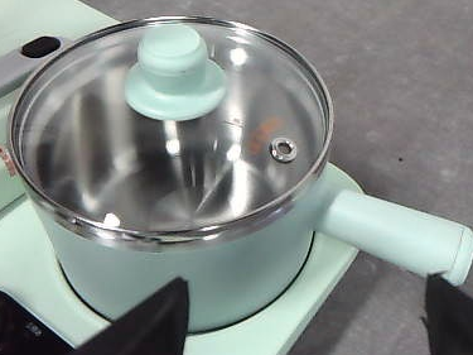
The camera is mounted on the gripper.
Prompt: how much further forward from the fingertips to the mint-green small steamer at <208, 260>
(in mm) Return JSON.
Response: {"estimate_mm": 115}

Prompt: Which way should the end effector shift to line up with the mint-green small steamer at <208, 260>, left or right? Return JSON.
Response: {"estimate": "left"}

